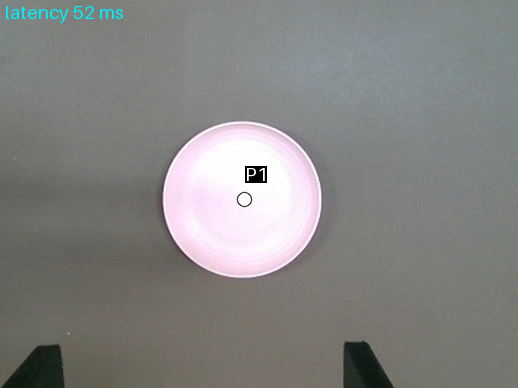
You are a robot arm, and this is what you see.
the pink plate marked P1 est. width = 19.8 cm.
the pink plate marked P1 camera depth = 60.8 cm.
